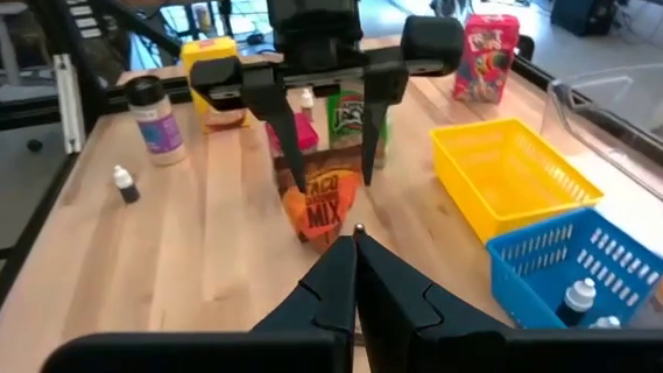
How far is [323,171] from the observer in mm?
325

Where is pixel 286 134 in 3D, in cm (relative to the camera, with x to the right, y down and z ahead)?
(-3.1, -3.6, 26.2)

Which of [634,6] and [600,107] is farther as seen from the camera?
[634,6]

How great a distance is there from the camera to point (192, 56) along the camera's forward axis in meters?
0.498

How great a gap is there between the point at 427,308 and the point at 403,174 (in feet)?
1.345

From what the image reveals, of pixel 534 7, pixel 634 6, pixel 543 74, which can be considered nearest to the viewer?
pixel 543 74

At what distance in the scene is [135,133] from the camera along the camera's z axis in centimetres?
57.8

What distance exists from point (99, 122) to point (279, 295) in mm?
473

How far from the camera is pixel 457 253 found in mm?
368

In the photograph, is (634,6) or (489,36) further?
(634,6)

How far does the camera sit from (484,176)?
45.5 centimetres

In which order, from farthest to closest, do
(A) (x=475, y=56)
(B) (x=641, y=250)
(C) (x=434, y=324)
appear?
(A) (x=475, y=56), (B) (x=641, y=250), (C) (x=434, y=324)

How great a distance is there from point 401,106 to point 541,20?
3326mm

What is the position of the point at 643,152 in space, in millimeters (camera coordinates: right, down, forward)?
(383, -42, 468)

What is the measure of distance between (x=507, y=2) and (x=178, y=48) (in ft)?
12.612

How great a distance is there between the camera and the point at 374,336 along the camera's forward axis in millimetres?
83

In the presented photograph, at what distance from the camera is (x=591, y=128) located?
0.524 m

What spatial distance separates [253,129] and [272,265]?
266 millimetres

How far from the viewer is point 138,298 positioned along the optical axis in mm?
343

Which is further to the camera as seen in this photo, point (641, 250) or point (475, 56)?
point (475, 56)

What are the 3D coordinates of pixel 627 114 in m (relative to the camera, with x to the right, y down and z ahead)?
(0.400, -0.097, 0.517)

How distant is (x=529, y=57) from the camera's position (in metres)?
0.711

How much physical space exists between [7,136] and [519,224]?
2.816 m
